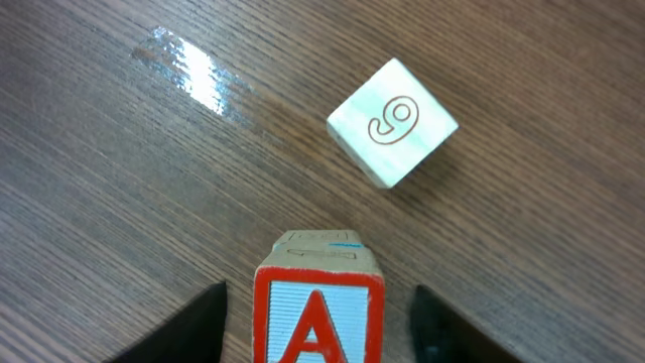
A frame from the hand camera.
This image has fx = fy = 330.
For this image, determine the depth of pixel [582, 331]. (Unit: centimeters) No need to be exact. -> The camera is 13 centimeters from pixel [582, 331].
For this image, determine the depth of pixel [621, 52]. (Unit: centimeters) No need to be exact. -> The camera is 13 centimeters from pixel [621, 52].
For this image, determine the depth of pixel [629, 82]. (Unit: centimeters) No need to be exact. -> The camera is 13 centimeters from pixel [629, 82].
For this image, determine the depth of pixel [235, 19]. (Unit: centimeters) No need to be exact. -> The camera is 14 centimeters from pixel [235, 19].
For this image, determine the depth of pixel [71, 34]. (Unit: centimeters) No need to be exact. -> The camera is 14 centimeters from pixel [71, 34].
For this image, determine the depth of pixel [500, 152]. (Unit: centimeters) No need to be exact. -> The camera is 13 centimeters from pixel [500, 152].
